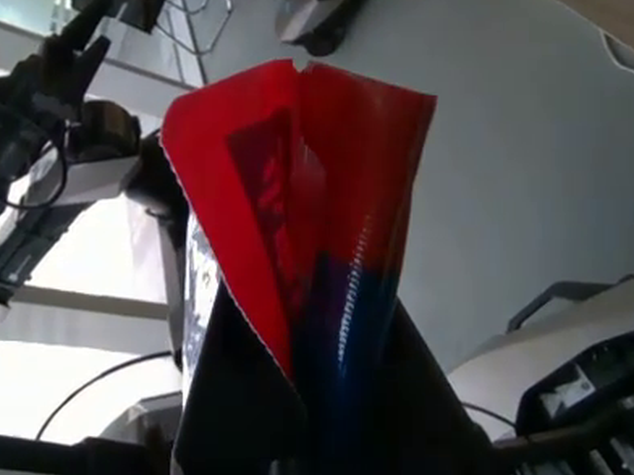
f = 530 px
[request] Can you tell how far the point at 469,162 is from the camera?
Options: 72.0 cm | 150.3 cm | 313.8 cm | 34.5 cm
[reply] 150.3 cm
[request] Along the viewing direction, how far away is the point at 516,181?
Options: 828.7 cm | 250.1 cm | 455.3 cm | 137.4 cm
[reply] 137.4 cm
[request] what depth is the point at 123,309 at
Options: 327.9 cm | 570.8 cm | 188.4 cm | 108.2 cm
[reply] 188.4 cm
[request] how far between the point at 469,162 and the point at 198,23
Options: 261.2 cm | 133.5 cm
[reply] 261.2 cm
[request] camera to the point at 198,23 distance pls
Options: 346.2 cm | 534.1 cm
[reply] 346.2 cm
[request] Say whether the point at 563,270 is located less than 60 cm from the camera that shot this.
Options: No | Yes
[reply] No
